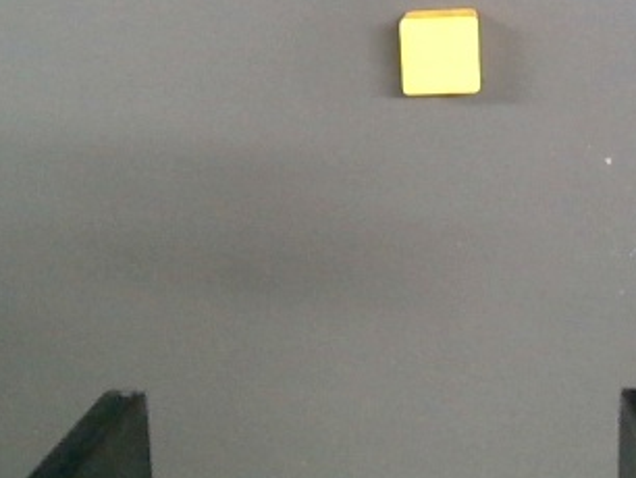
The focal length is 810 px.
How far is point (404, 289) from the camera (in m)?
0.614
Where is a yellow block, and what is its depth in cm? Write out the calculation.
Pixel: (441, 38)
Edge pixels: (438, 11), (442, 94)
Span in the image = √((442 - 438)² + (94 - 11)²) = 83 px
Actual span ≈ 5.4 cm
Distance = focal length × actual span / span in the image = 810 × 5.4 / 83 = 52.7 cm
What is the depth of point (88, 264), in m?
0.624
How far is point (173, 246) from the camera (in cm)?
61.7
